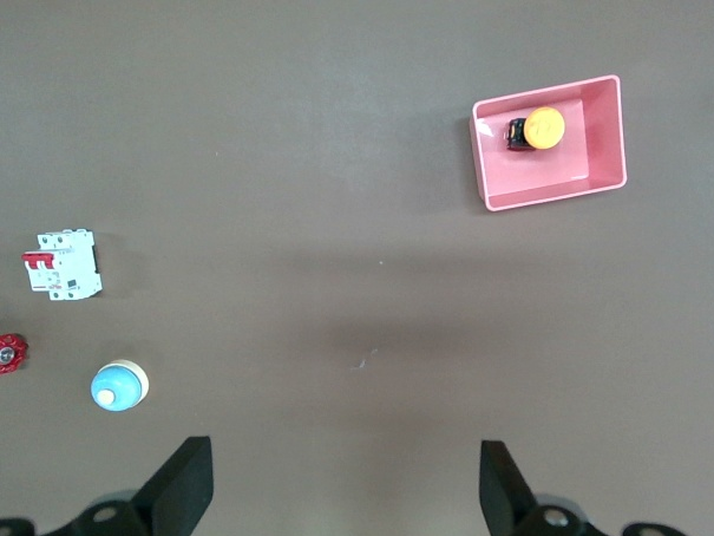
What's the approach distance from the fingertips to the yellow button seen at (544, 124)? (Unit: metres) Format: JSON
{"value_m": 0.297}

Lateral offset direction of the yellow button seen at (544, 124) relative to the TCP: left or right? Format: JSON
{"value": "right"}

